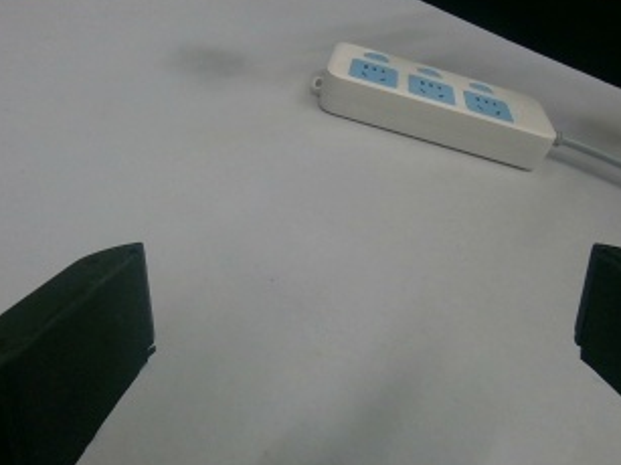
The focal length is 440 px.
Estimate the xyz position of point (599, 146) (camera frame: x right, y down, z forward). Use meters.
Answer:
(0.250, -0.074, 0.369)

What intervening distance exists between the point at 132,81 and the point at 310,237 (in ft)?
0.56

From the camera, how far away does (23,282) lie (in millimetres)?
172

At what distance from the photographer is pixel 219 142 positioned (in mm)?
262

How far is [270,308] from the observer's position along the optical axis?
18.5 cm

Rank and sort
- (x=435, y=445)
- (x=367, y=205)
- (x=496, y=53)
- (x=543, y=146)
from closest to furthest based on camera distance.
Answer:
(x=435, y=445) < (x=367, y=205) < (x=543, y=146) < (x=496, y=53)

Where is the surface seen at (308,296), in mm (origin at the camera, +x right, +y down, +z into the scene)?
(-1, 28, 193)

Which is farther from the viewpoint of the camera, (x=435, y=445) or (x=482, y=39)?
(x=482, y=39)

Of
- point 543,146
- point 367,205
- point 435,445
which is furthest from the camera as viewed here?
point 543,146

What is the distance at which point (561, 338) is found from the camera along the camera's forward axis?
205 millimetres

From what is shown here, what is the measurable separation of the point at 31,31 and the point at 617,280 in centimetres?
37.3

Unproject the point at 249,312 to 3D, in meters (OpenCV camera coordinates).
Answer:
(-0.025, 0.033, 0.182)

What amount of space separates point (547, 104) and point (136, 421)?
430mm

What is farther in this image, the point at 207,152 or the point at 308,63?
the point at 308,63

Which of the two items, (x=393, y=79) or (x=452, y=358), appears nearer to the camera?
(x=452, y=358)

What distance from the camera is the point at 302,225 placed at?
0.738ft

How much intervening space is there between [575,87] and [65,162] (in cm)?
48.8

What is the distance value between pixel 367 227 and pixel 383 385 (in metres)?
0.09

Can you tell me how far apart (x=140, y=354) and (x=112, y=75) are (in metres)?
0.26

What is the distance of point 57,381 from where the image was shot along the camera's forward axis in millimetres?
63

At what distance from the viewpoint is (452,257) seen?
0.23 meters

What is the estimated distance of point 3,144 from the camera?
0.736 ft

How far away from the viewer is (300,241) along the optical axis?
21.6 cm
